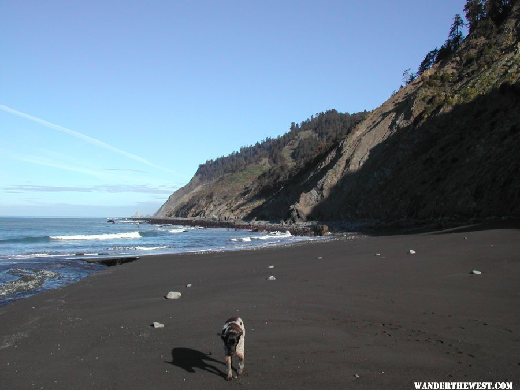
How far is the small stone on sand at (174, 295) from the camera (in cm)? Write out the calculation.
Edges: (165, 296), (181, 296)
Real size ≈ 34.6 cm
Apparent size = 181 - 165 = 16 px
Focal length ≈ 380 px
Distance from the camera = focal length · real size / apparent size = 380 · 34.6 / 16 = 821.8 cm
